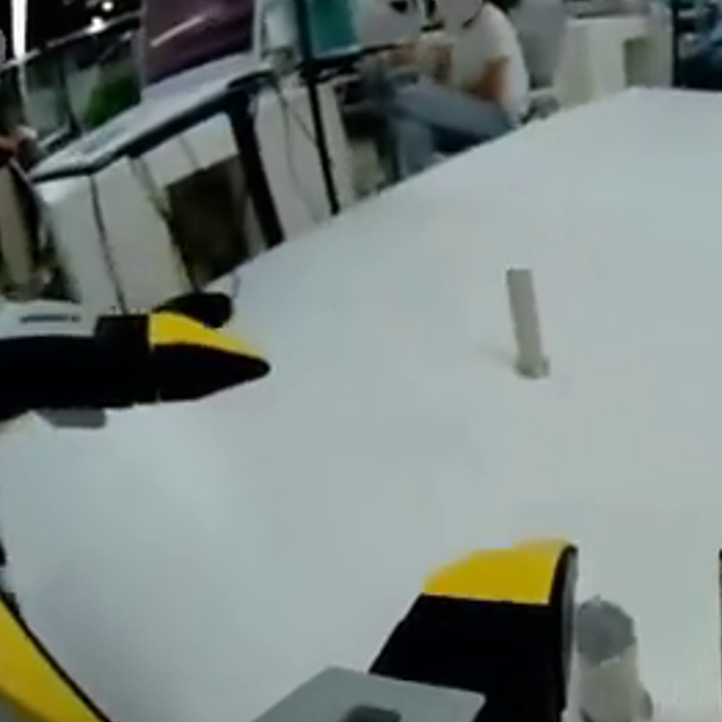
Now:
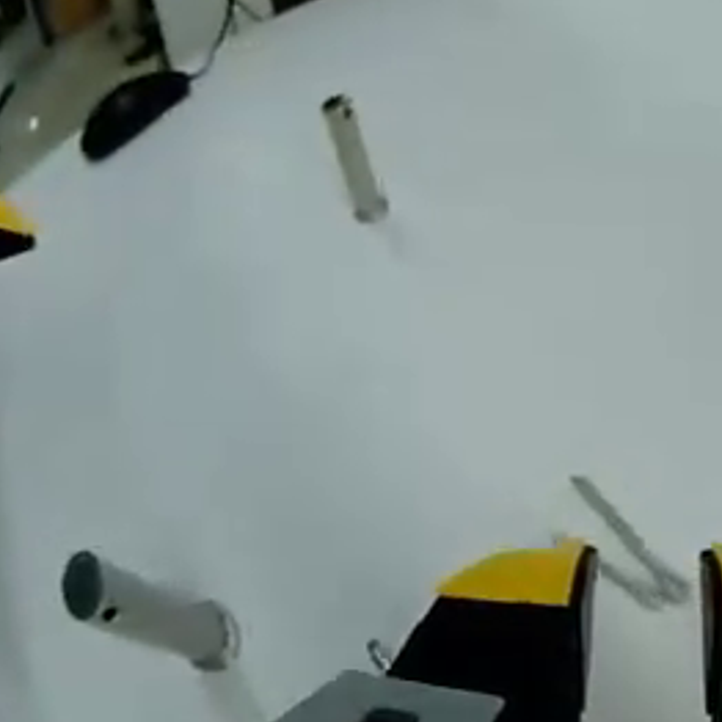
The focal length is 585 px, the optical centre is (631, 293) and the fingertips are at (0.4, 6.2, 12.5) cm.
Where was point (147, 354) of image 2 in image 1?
[374, 517]
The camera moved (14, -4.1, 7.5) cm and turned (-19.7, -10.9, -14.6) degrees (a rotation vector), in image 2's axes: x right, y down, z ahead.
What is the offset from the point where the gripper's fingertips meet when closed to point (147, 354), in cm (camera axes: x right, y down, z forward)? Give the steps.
In image 1: (374, 517)
Lens distortion: too large to triangulate
Depth ≈ 20.0 cm
Right of the camera ≈ -22.4 cm
Down from the camera ≈ 2.8 cm
From the fingertips = (right, down, depth) − fingertips = (-22.4, 2.8, 20.0) − (0.4, 6.2, 12.5) = (-22.8, -3.4, 7.5) cm
Between the fingers? no
